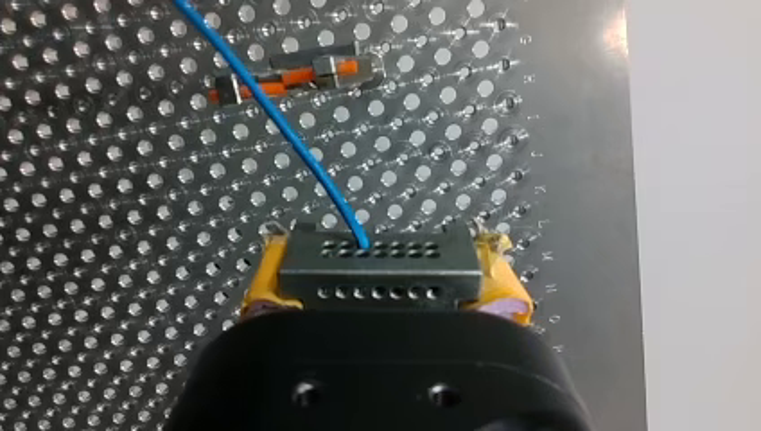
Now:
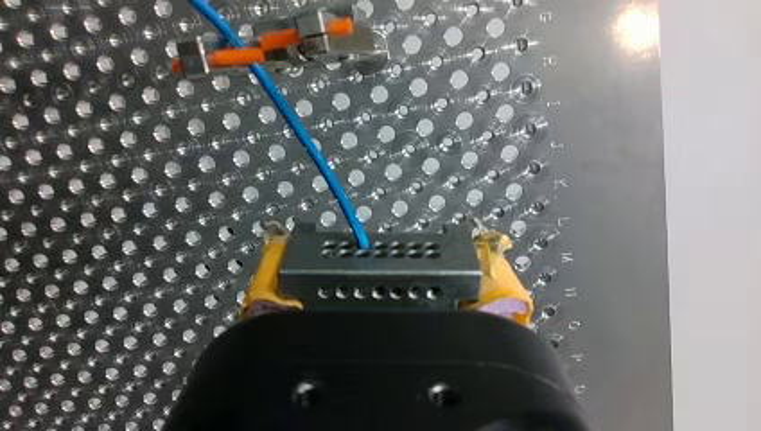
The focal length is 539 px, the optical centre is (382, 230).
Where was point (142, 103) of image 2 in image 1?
[158, 114]
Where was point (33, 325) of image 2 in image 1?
[52, 320]
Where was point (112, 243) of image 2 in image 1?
[128, 243]
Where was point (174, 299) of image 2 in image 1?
[186, 295]
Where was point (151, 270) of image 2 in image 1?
[164, 268]
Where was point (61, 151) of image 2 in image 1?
[82, 158]
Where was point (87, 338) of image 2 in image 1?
[103, 332]
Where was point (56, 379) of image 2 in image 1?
[73, 371]
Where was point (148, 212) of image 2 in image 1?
[162, 215]
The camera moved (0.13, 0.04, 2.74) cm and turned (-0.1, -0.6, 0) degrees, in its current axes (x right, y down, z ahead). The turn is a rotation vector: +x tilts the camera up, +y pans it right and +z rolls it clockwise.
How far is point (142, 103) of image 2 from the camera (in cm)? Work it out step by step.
Same point in image 1: (158, 114)
Lens distortion: small
Without the rotation = (158, 114) rotated by (0.1, 0.6, 0) degrees = (165, 114)
Parallax in x = 165 - 142 = 23 px
Pixels from centre = 165 - 382 = -217 px
Depth = (focal length * move right - pixels from centre * move ahead) / parallax = (539 * 0.13 - (-217) * 2.74) / 23 = (70.07 - (-594.58)) / 23 = 664.65 / 23 = 28.9 cm
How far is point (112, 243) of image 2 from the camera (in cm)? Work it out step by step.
Same point in image 1: (128, 243)
Lens distortion: small
Without the rotation = (128, 243) rotated by (0.1, 0.6, 0) degrees = (135, 242)
Parallax in x = 135 - 112 = 23 px
Pixels from centre = 135 - 382 = -247 px
Depth = (focal length * move right - pixels from centre * move ahead) / parallax = (539 * 0.13 - (-247) * 2.74) / 23 = (70.07 - (-676.78)) / 23 = 746.85 / 23 = 32.5 cm
